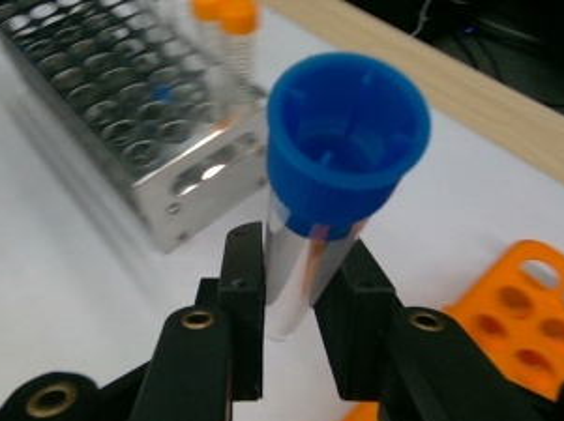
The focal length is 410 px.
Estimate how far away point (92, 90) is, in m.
0.26
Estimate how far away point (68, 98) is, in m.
0.26
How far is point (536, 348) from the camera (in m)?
0.18
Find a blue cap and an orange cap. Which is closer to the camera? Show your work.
Blue cap: at (347, 113), depth ≈ 5.1 cm
Orange cap: at (242, 27), depth ≈ 20.6 cm
Compare the depths: 5.1 < 20.6
Closer: blue cap
